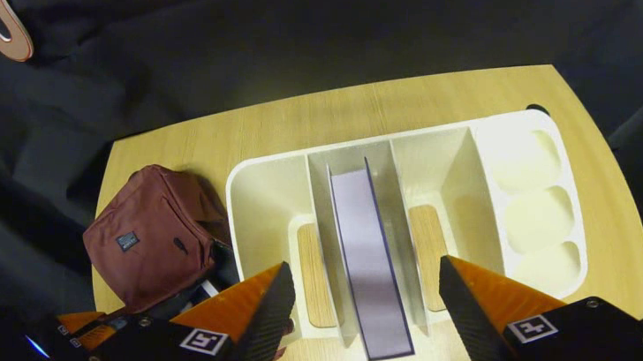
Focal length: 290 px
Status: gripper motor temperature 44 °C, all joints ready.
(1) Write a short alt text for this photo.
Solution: A robot gripper reaches over a pale divided container beside a small bag.
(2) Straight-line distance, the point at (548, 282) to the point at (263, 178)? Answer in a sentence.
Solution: The 3D distance between the point at (548, 282) and the point at (263, 178) comes to 12.5 inches.
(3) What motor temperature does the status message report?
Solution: 44 °C
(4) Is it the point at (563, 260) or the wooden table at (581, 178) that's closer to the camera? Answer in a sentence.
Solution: Of the point at (563, 260) and the wooden table at (581, 178), the one in front from the camera's view is the point at (563, 260).
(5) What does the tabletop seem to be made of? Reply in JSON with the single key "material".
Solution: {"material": "wood"}
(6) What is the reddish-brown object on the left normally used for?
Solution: Carrying belongings
